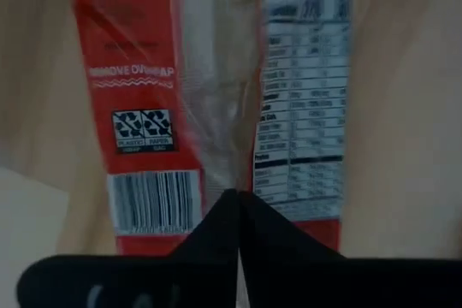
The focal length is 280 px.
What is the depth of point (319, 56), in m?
0.10
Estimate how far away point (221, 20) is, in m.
0.10
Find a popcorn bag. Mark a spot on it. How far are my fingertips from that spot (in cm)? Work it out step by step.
Where the fingertips would meet: at (241, 204), depth ≈ 11.0 cm
Popcorn bag: at (174, 51), depth ≈ 10.3 cm
Forward = object depth − fingertip depth = 10.3 − 11.0 = -0.7 cm
Right of the fingertips ≈ -2.5 cm
Down from the fingertips ≈ -5.8 cm
Distance = √(forward² + right² + down²) = √((-0.7)² + (-2.5)² + (-5.8)²) = 6.4 cm
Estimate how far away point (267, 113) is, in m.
0.11
